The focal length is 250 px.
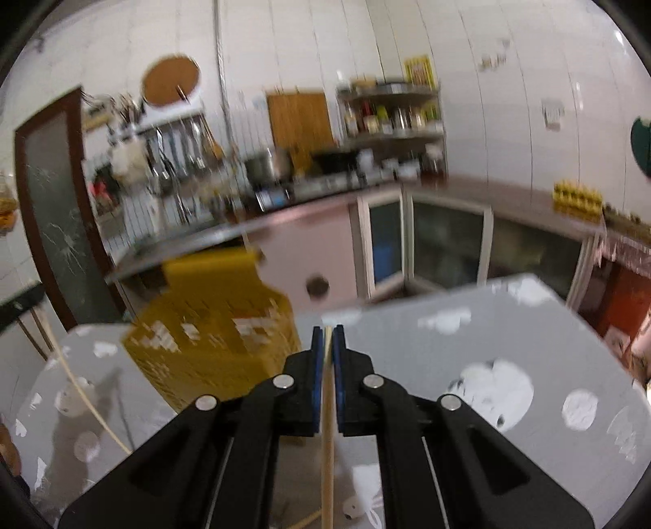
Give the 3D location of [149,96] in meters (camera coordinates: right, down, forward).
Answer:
(-1.003, -0.969, 0.897)

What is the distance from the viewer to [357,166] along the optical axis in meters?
1.356

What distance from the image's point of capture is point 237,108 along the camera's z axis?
1.225 m

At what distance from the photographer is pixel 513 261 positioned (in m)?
0.921

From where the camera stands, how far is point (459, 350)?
259 mm

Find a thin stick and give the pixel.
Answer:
[88, 403]

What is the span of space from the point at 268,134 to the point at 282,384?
5.274ft

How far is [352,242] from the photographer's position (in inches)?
52.65

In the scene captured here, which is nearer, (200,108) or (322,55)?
(200,108)

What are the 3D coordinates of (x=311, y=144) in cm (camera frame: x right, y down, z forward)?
(-9.7, -82.0, 153.2)

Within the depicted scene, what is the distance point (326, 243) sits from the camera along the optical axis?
1249 mm

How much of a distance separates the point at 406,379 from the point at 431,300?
0.150 meters

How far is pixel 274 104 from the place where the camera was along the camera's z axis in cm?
131.9

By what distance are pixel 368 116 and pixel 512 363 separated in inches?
68.19

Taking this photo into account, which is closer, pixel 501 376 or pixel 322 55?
pixel 501 376

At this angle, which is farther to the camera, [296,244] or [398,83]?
[398,83]

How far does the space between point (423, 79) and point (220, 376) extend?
6.777 ft

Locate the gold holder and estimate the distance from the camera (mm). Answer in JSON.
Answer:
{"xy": [212, 334], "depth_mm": 234}

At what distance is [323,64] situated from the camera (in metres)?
1.376
